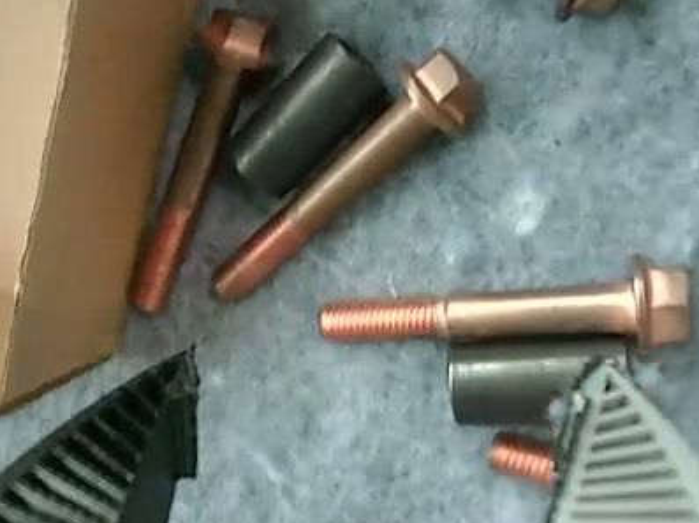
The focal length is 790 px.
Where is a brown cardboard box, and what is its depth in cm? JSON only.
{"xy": [88, 147], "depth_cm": 16.4}
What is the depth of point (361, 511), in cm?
19.2
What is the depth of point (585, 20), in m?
0.16
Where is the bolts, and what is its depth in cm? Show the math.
Pixel: (504, 312)
Edges: (371, 297), (691, 306)
Size in pixels = √((691 - 371)² + (306 - 297)²) = 320 px
Real size ≈ 6.3 cm
Distance from the camera = focal length · real size / size in pixels = 790 · 6.3 / 320 = 15.6 cm
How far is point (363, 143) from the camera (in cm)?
16.8
